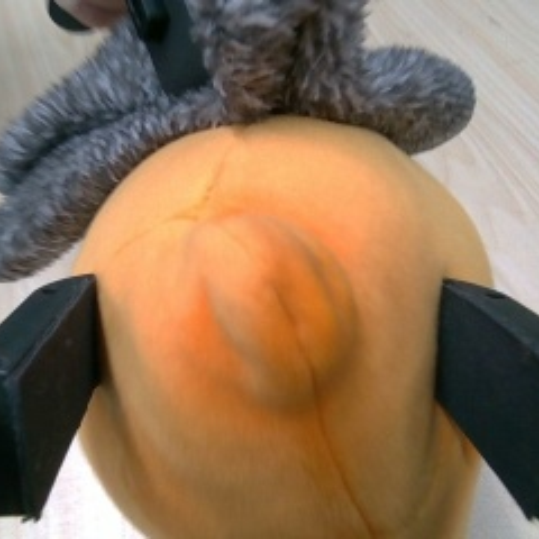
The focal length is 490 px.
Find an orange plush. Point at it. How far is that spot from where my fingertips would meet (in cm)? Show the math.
Where the fingertips would meet: pixel (254, 298), depth ≈ 11.2 cm
Orange plush: pixel (277, 241), depth ≈ 7.4 cm
Ahead = object depth − fingertip depth = 7.4 − 11.2 = -3.8 cm
Right of the fingertips ≈ 0.1 cm
Down from the fingertips ≈ -1.1 cm
Distance = √(ahead² + right² + down²) = √((-3.8)² + 0.1² + (-1.1)²) = 4.0 cm
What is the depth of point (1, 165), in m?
0.13
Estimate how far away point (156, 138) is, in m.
0.11
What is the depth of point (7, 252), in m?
0.13
